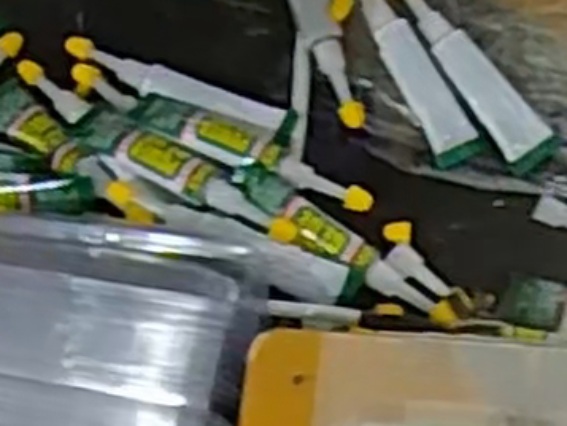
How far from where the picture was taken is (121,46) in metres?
0.435

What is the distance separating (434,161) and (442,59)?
0.118 feet

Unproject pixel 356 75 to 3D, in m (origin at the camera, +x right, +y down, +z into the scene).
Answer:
(0.025, -0.048, 0.423)

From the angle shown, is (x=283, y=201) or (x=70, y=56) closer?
(x=283, y=201)

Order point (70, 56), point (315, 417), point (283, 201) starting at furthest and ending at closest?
1. point (70, 56)
2. point (283, 201)
3. point (315, 417)

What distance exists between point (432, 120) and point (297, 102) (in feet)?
0.158

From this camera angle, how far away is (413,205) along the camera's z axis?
40.3 centimetres

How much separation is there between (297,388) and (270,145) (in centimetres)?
9.3

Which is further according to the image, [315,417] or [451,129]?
[451,129]

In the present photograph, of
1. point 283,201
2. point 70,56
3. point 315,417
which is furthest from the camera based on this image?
point 70,56

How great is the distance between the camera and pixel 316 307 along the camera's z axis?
14.99 inches

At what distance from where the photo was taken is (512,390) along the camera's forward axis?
33.9cm

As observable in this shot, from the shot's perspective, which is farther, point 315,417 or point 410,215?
point 410,215

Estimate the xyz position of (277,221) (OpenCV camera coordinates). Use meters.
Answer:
(-0.002, 0.003, 0.389)

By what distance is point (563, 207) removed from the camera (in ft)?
1.300

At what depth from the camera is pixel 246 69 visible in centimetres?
43.0

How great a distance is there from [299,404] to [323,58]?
13.5cm

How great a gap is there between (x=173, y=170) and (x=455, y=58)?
10.3 cm

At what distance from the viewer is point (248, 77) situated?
16.86 inches

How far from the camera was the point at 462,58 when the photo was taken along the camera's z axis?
1.361ft

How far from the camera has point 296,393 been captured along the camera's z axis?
1.137 ft

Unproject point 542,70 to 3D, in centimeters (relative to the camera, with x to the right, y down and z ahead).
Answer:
(9.1, -5.0, 42.1)
